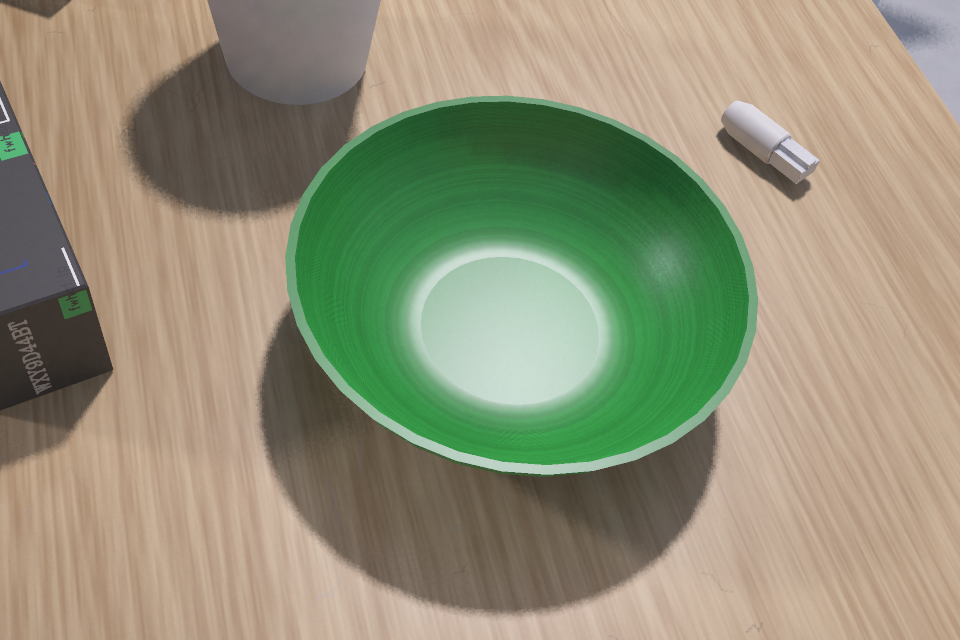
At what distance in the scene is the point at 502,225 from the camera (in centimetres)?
40.6

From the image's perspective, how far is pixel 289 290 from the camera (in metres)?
0.337

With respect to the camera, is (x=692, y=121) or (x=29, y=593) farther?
(x=692, y=121)

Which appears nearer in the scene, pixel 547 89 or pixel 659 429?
pixel 659 429

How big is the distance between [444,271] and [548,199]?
4.8 cm

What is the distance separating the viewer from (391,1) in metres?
0.482

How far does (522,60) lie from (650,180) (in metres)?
0.106

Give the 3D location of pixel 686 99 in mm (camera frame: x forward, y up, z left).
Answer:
(466, 93, -87)

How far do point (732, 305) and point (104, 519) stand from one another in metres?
0.208

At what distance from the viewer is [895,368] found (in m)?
0.396

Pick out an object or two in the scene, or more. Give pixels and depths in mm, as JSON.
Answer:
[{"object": "bowl", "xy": [521, 285], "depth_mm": 394}]

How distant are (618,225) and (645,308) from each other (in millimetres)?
34

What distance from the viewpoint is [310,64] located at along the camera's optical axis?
1.376 ft

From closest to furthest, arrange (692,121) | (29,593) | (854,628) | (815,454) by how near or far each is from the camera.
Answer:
(29,593), (854,628), (815,454), (692,121)

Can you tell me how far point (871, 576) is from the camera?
1.140 ft

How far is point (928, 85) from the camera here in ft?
1.603

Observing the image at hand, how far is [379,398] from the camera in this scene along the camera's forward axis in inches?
13.48

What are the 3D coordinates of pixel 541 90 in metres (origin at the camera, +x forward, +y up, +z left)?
(0.460, 0.096, -0.026)
